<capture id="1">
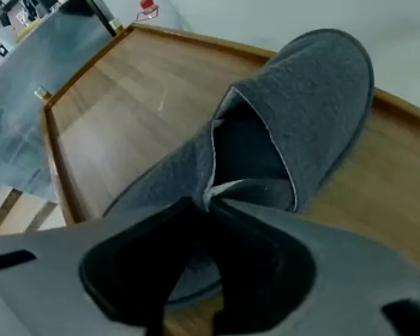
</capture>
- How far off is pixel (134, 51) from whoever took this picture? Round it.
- It's 28 cm away.
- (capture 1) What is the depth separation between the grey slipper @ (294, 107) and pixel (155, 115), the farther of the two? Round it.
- 9 cm more distance.
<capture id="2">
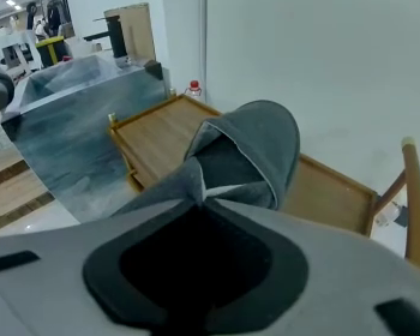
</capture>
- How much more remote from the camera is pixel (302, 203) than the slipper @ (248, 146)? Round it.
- Roughly 21 cm farther from the camera.
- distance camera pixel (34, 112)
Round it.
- Close to 34 cm.
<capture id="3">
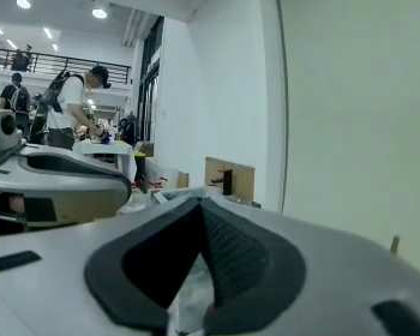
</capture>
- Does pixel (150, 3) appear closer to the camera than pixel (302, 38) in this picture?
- No
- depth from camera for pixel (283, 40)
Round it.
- Somewhere near 100 cm.
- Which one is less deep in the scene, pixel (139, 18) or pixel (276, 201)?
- Pixel (276, 201) is closer to the camera.
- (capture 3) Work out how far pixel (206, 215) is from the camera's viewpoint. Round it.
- Around 11 cm.
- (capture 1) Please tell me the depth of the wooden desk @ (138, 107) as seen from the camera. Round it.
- About 22 cm from the camera.
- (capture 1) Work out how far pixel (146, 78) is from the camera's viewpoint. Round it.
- About 24 cm from the camera.
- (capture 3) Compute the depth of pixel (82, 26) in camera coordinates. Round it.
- It's roughly 412 cm from the lens.
